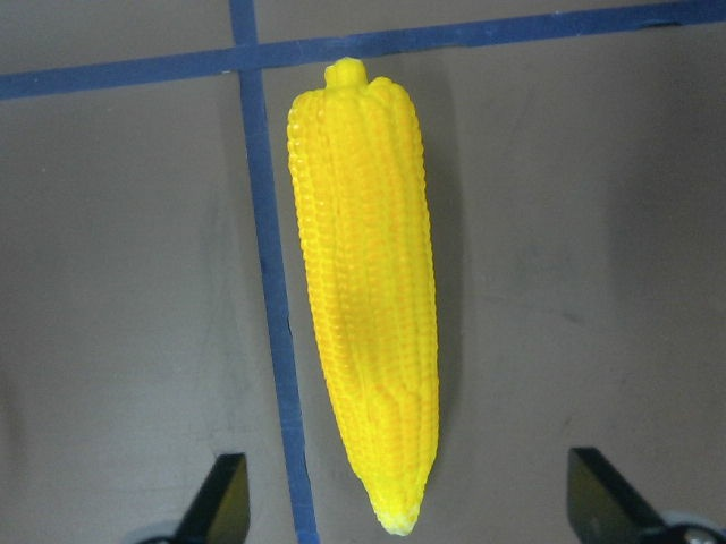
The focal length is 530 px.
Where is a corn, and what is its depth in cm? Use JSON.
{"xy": [354, 135], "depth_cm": 17.8}
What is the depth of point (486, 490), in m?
0.24
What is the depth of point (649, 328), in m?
0.23
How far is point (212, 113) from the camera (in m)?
0.22
